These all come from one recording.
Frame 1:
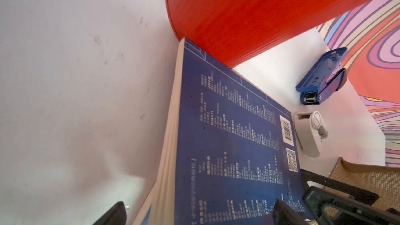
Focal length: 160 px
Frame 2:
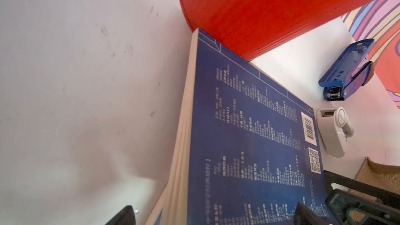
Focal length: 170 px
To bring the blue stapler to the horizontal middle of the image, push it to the left.
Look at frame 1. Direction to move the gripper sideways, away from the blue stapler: left.
